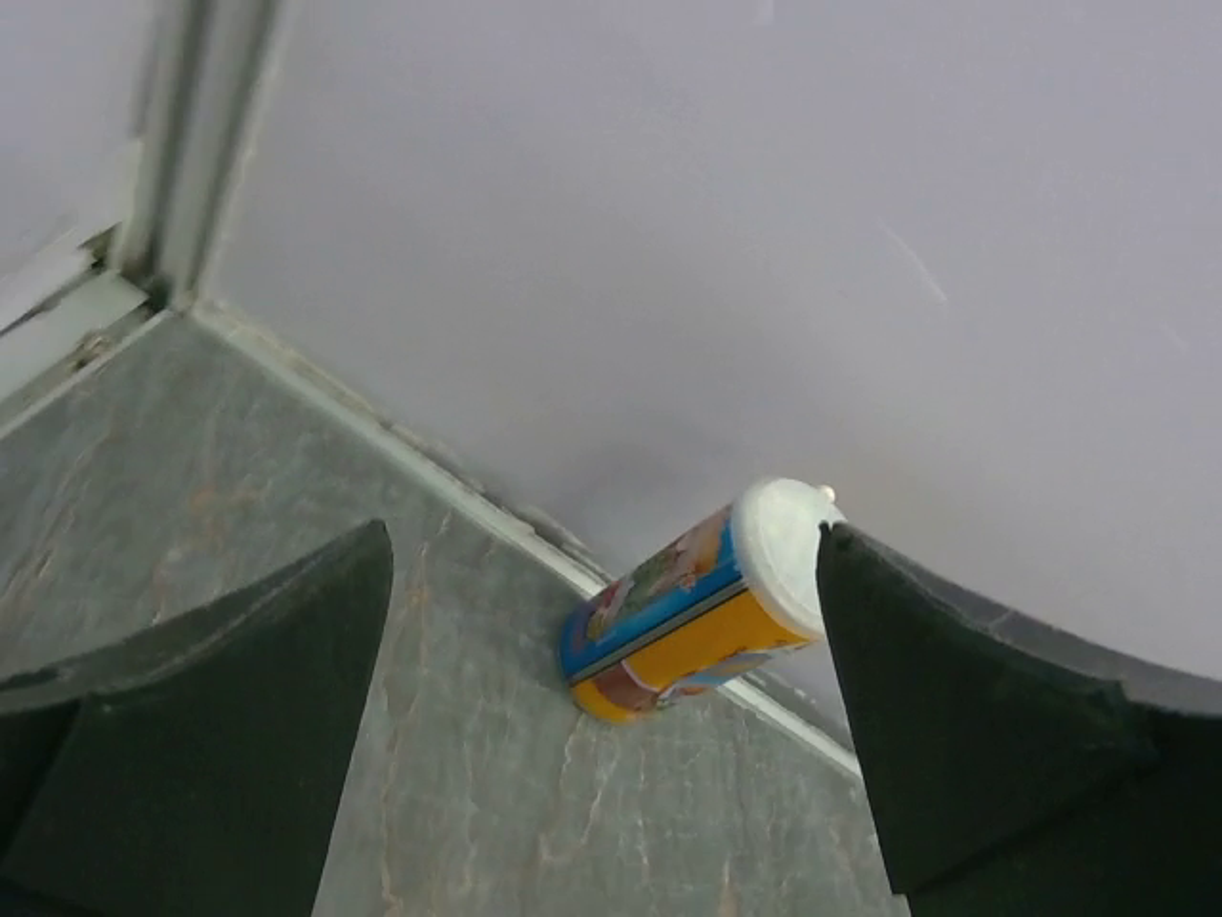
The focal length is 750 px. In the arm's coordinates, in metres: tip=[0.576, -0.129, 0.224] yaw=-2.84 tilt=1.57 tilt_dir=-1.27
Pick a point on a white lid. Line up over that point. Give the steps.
White lid: at (778, 516)
Spot straight below the gripper: (331, 791)
Offset right in the image ≈ 0.114 m
Offset up in the image ≈ 0.084 m
Image right, in the arm's axes = (cos(yaw), sin(yaw)) = (cos(-2.84), sin(-2.84)) = (-0.955, -0.297)
Image up, in the arm's axes = (-sin(yaw), cos(yaw)) = (0.297, -0.955)
Move = offset right × image right + offset up × image up = 0.114 × (-0.955, -0.297) + 0.084 × (0.297, -0.955) = (-0.084, -0.114) m
Goal = tip + move = (0.576, -0.129) + (-0.084, -0.114) = (0.492, -0.243) m
Length of the move = √((-0.084)² + (-0.114)²) = 0.142 m
Lined up already (within 0.02 m)? 0.142 ≥ 0.02, so no
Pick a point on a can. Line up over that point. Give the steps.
Can: at (722, 600)
Spot straight below the gripper: (331, 791)
Offset right in the image ≈ 0.104 m
Offset up in the image ≈ 0.057 m
Image right, in the arm's axes = (cos(yaw), sin(yaw)) = (cos(-2.84), sin(-2.84)) = (-0.955, -0.297)
Image up, in the arm's axes = (-sin(yaw), cos(yaw)) = (0.297, -0.955)
Move = offset right × image right + offset up × image up = 0.104 × (-0.955, -0.297) + 0.057 × (0.297, -0.955) = (-0.082, -0.085) m
Goal = tip + move = (0.576, -0.129) + (-0.082, -0.085) = (0.494, -0.214) m
Length of the move = √((-0.082)² + (-0.085)²) = 0.118 m
Lined up already (within 0.02 m)? 0.118 ≥ 0.02, so no
